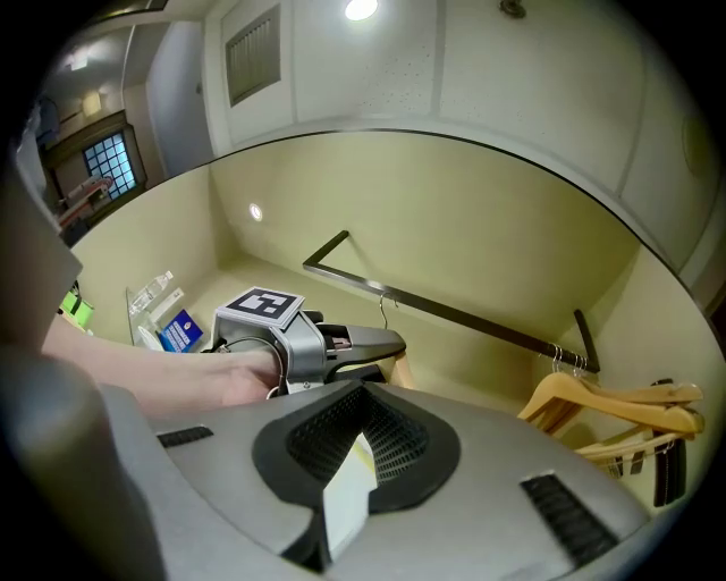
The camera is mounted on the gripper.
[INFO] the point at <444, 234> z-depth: 39.7 centimeters
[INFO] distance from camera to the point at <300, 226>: 59.8 centimeters
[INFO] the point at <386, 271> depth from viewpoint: 56.2 centimeters
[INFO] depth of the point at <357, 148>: 34.3 centimeters
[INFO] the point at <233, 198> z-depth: 65.7 centimeters
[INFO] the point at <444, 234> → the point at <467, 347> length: 40.3 centimeters
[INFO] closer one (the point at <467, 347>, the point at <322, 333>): The point at <322, 333>
